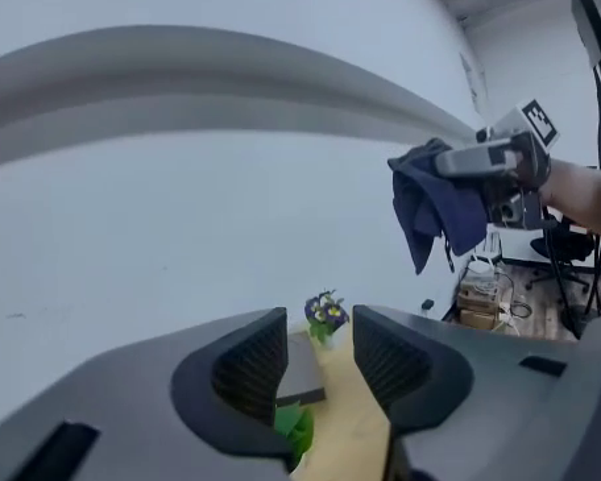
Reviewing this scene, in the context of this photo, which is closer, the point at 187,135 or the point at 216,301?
the point at 187,135

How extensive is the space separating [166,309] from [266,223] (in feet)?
1.072

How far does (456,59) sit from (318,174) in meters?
1.676

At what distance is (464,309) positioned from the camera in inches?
50.42

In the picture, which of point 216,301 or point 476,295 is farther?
point 476,295

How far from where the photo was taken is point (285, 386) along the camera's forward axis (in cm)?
38.1

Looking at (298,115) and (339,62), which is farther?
(298,115)

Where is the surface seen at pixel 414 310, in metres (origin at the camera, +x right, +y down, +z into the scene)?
(0.656, 0.428, 1.043)

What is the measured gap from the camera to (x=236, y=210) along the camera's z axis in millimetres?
476

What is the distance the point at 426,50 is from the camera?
0.608 meters

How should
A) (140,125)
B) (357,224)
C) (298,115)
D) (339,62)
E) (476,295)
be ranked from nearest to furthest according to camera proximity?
(140,125) → (339,62) → (298,115) → (357,224) → (476,295)

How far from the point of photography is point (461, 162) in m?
0.150

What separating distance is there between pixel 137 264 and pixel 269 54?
1.814 feet

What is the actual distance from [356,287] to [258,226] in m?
0.457

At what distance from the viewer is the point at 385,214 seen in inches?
30.81

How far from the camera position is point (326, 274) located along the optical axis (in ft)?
2.158

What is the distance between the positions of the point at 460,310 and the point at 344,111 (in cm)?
172.0

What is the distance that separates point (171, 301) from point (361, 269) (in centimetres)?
62.6

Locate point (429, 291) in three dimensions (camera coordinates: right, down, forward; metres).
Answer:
(0.812, 0.352, 1.121)

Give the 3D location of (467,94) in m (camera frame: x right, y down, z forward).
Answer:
(1.285, -1.102, 0.970)

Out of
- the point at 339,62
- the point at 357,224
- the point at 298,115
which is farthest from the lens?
the point at 357,224

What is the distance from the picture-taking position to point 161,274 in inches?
16.16

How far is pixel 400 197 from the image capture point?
0.195 meters
